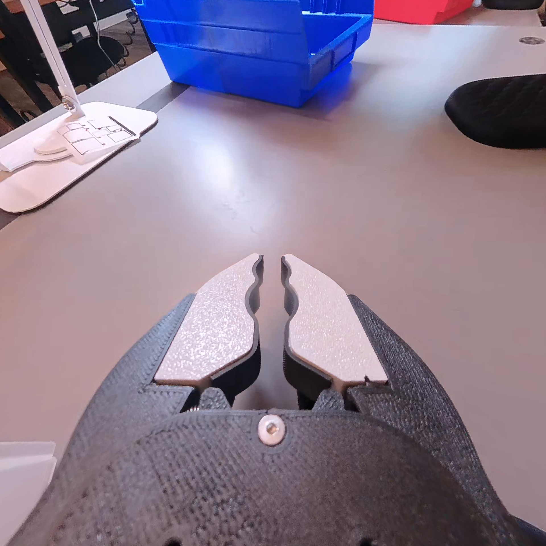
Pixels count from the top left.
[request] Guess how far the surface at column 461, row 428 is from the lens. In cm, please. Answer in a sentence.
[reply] The distance from the camera to the surface at column 461, row 428 is 5.4 centimetres.
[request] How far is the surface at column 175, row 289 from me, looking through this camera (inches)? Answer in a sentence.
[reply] Along the camera's viewing axis, the surface at column 175, row 289 is 7.3 inches out.
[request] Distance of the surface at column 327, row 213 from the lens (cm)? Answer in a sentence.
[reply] The camera sees the surface at column 327, row 213 at a depth of 21.6 centimetres.
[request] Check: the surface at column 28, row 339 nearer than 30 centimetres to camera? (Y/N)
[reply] Y
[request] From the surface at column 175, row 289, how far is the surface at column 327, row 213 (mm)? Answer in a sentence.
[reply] The estimated distance from the surface at column 327, row 213 to the surface at column 175, row 289 is 151 millimetres.
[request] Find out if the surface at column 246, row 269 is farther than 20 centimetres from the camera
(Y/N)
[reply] N
